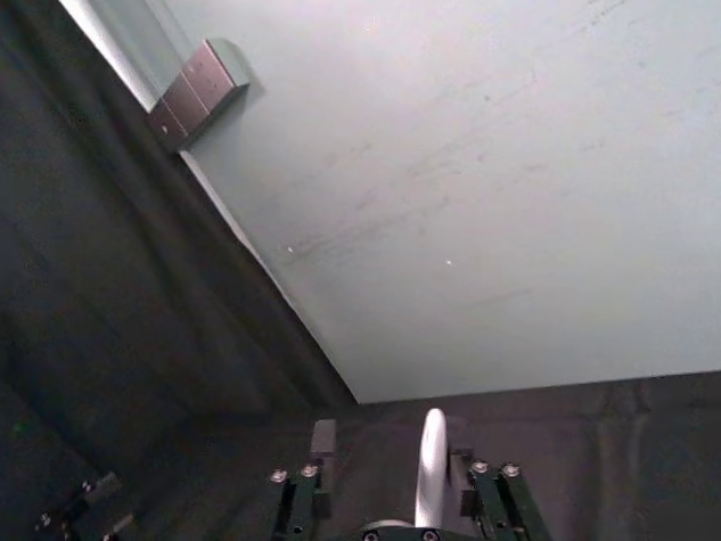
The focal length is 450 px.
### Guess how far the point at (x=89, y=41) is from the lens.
Maybe 0.823 metres.

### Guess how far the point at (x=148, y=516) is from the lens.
Maybe 0.624 metres.

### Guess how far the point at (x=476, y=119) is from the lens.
Maybe 0.620 metres.

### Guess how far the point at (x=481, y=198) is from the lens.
Maybe 0.684 metres.

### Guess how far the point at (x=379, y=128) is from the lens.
Maybe 0.694 metres.

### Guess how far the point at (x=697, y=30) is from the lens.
Maybe 0.468 metres.

